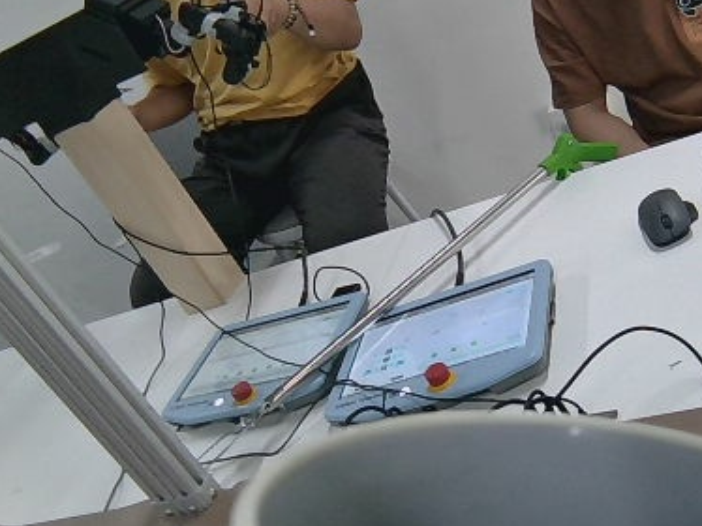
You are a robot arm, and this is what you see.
Q: Can you see whether the surface at (258, 258) or the surface at (235, 470) is farther from the camera?
a) the surface at (258, 258)
b) the surface at (235, 470)
A: a)
Q: Can you see whether the surface at (672, 464) or the surface at (648, 32) is farther from the camera?
a) the surface at (648, 32)
b) the surface at (672, 464)
A: a)
Q: Can you see whether the surface at (657, 455) or the surface at (295, 141) is farther from the camera?
a) the surface at (295, 141)
b) the surface at (657, 455)
A: a)
Q: Depth to the surface at (359, 491), please.
a) 0.645 m
b) 0.138 m
c) 0.064 m
d) 0.298 m
A: b)
Q: The surface at (672, 464) is how far from the surface at (235, 470)?
a) 0.519 m
b) 1.058 m
A: b)
Q: Compute the norm of the vector from the surface at (648, 32) to the surface at (258, 258).
a) 0.879 m
b) 1.870 m
A: a)
